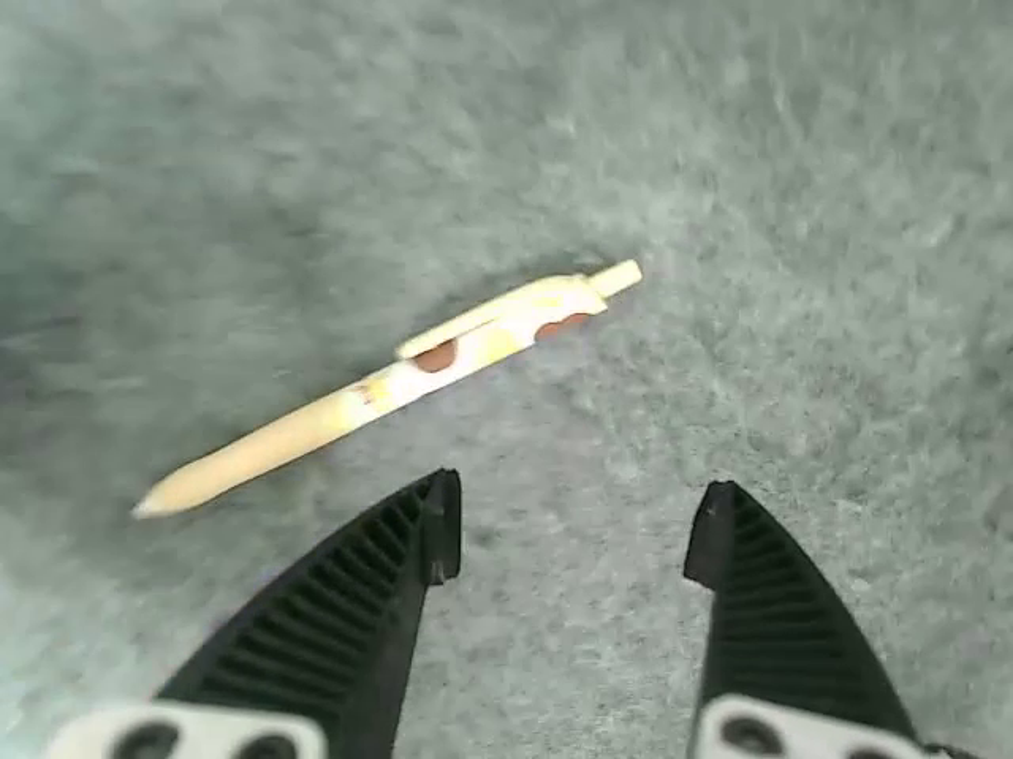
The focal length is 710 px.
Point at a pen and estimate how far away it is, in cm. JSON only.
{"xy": [398, 381], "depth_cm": 18.6}
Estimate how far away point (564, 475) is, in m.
0.200
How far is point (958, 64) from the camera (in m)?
0.158
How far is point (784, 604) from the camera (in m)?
0.096
